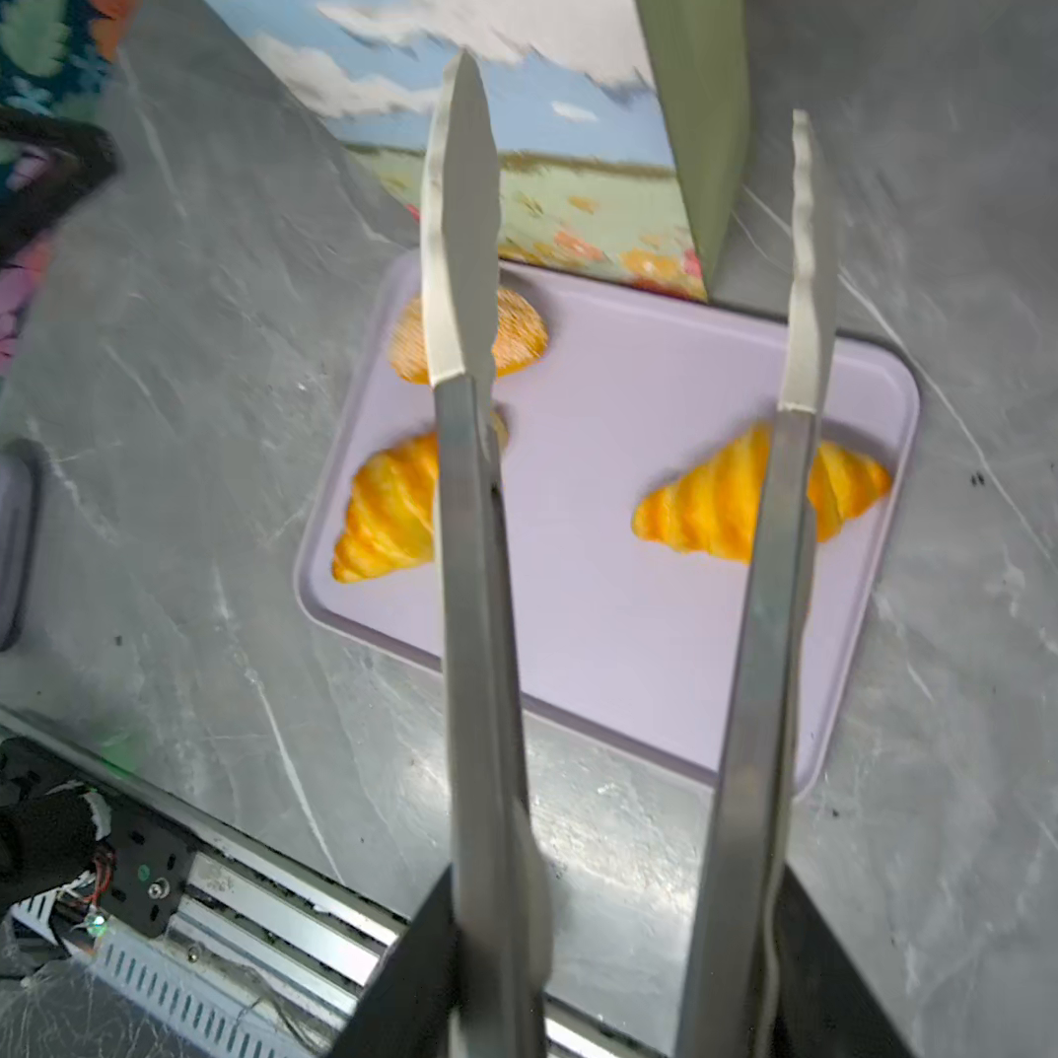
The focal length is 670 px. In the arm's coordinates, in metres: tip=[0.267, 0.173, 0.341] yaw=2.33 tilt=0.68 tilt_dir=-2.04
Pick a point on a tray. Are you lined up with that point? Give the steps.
Tray: pixel (651, 380)
Going straight down, the gripper lands at: (605, 893)
Gap right in the picture ≈ -0.056 m, ignoring height (the point only appears right of the landing spot because of the viewpoint)
Gap up in the picture ≈ 0.190 m
Picture right, in the arm's axes = (cos(yaw), sin(yaw)) = (cos(2.33), sin(2.33)) = (-0.688, 0.725)
Picture up, in the arm's axes = (-sin(yaw), cos(yaw)) = (-0.725, -0.688)
Move = gap right * picture right + gap up * picture up = -0.056 * (-0.688, 0.725) + 0.190 * (-0.725, -0.688) = (-0.099, -0.171) m
New position = tip + move = (0.267, 0.173) + (-0.099, -0.171) = (0.168, 0.002) m
Length of the move = sqrt((-0.099)^2 + (-0.171)^2) = 0.198 m
Lined up (within 0.02 m)? 0.198 >= 0.02, so no
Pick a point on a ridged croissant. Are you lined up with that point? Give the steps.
Ridged croissant: pixel (703, 512)
Going straight down, the gripper lands at: (605, 893)
Gap right in the picture ≈ -0.020 m, ignoring height (the point only appears right of the landing spot because of the viewpoint)
Gap up in the picture ≈ 0.097 m
Picture right, in the arm's axes = (cos(yaw), sin(yaw)) = (cos(2.33), sin(2.33)) = (-0.688, 0.725)
Picture up, in the arm's axes = (-sin(yaw), cos(yaw)) = (-0.725, -0.688)
Move = gap right * picture right + gap up * picture up = -0.020 * (-0.688, 0.725) + 0.097 * (-0.725, -0.688) = (-0.057, -0.081) m
New position = tip + move = (0.267, 0.173) + (-0.057, -0.081) = (0.210, 0.092) m
Length of the move = sqrt((-0.057)^2 + (-0.081)^2) = 0.099 m
Lined up (within 0.02 m)? 0.099 >= 0.02, so no
